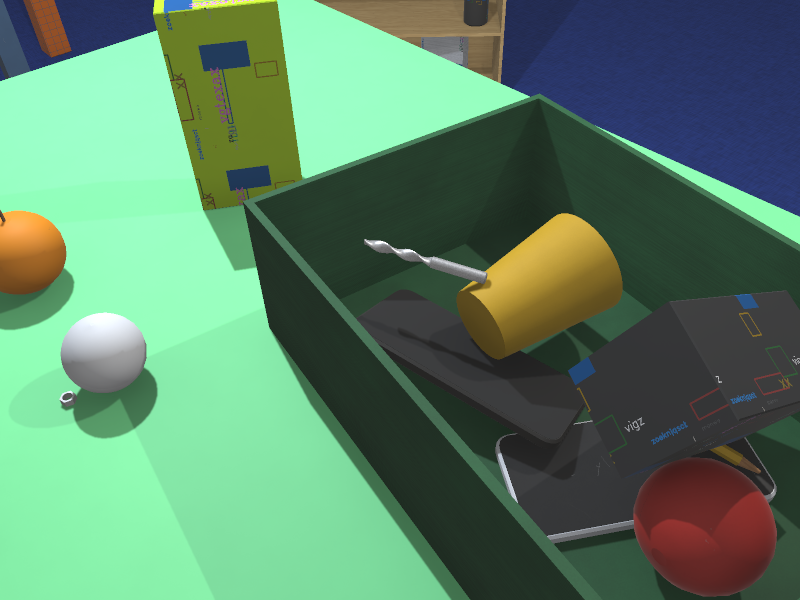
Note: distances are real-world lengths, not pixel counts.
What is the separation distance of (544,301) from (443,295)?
0.429 ft

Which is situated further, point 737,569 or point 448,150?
point 448,150

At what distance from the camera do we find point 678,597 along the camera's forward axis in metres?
0.41

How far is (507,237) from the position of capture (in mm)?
647

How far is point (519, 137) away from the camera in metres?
0.60

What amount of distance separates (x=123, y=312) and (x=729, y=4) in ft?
10.74

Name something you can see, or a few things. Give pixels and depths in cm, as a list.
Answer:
- phone [472, 371]: 49.1 cm
- ball [103, 352]: 49.6 cm

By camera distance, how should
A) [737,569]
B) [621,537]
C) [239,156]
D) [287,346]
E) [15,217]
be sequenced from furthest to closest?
[239,156], [15,217], [287,346], [621,537], [737,569]

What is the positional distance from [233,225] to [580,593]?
0.48 metres

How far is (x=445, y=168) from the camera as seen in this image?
1.889 feet

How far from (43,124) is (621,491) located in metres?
0.72

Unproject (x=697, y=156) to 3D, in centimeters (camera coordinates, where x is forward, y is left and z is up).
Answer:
(227.8, -92.0, 44.4)

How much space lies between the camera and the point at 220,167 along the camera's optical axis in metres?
0.67

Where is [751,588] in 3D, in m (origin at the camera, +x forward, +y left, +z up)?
(0.410, -0.195, -0.160)

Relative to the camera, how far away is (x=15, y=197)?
720 millimetres

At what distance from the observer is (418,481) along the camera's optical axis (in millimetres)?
409

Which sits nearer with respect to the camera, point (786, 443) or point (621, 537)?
point (621, 537)

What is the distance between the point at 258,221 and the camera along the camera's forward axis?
481 mm
